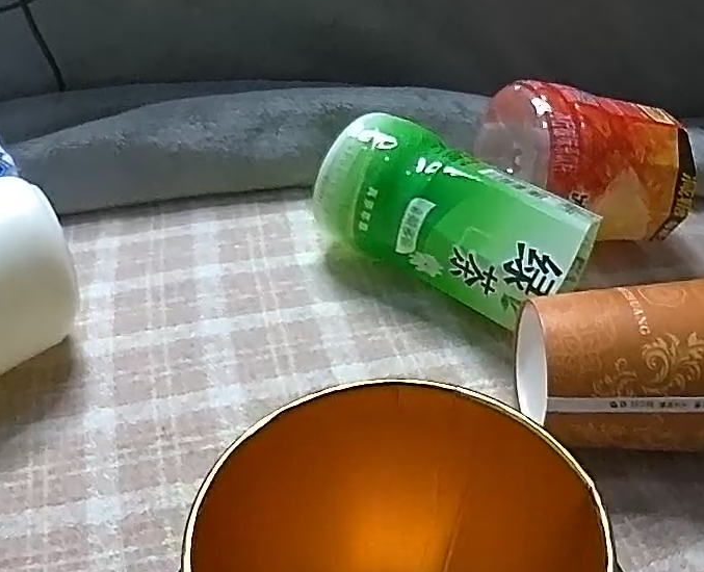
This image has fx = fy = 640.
Query: Is the separation between the red-orange cup near <592, 156> and the camera under 45 centimetres?
(a) No
(b) Yes
Result: b
Query: Can you tell how far the green cup near <457, 224> is from the camera?
(a) 46 centimetres
(b) 14 centimetres
(c) 26 centimetres
(d) 83 centimetres
Result: c
Query: how much farther is the surface at <257, 154> compared to the surface at <256, 387>
(a) 20 centimetres
(b) 44 centimetres
(c) 9 centimetres
(d) 94 centimetres
Result: c
Query: camera to the surface at <270, 43> distance pls
(a) 35 centimetres
(b) 56 centimetres
(c) 22 centimetres
Result: a
Query: In terms of distance to the camera, which is greater: the surface at <243, 158> or the surface at <433, 235>?
(a) the surface at <433, 235>
(b) the surface at <243, 158>
Result: b
Query: Depth ordering question: the surface at <288, 206> in front of the surface at <24, 245> relative to the camera?
(a) No
(b) Yes
Result: a
Query: Could you work out the distance between the green cup near <457, 224> and the red-orange cup near <592, 156>?
(a) 5 centimetres
(b) 8 centimetres
Result: b
